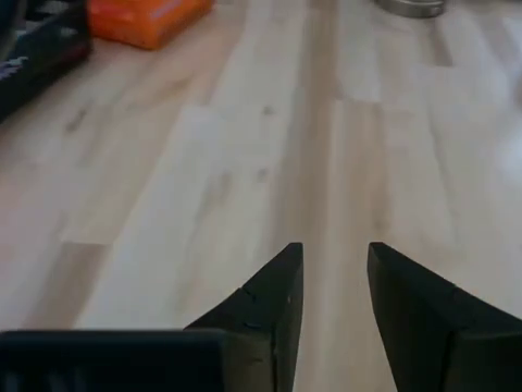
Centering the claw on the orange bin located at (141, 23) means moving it 17cm to the left and 10cm up.
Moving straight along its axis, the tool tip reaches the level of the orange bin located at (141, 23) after 28cm.
